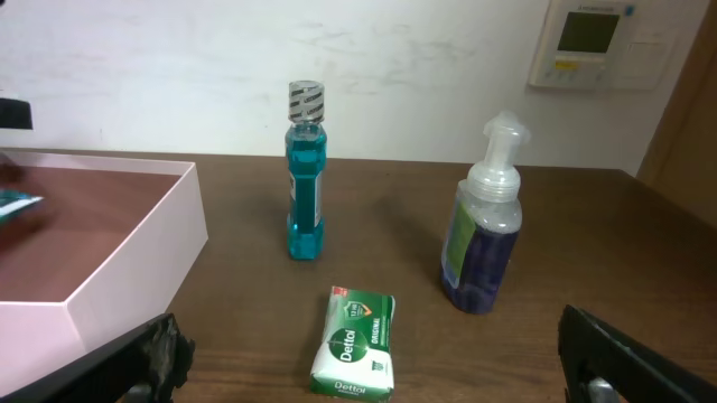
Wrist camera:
> Okay, the spot at pixel [476, 200] versus the spot at pixel [384, 87]: which one's closer to the camera?
Comparing how far the spot at pixel [476, 200] and the spot at pixel [384, 87] are from the camera, the nearer is the spot at pixel [476, 200].
> Say the depth of the spot at pixel [393, 17]. A rough figure will do.
As far as I can tell, the spot at pixel [393, 17] is 524mm from the camera.
> What is the depth value of the spot at pixel [491, 204]? A rough figure will do.
The spot at pixel [491, 204] appears at a camera distance of 297mm.
> I need to know which of the spot at pixel [273, 99] and the spot at pixel [575, 338] is farther from the camera.
As for the spot at pixel [273, 99] and the spot at pixel [575, 338], the farther away is the spot at pixel [273, 99].
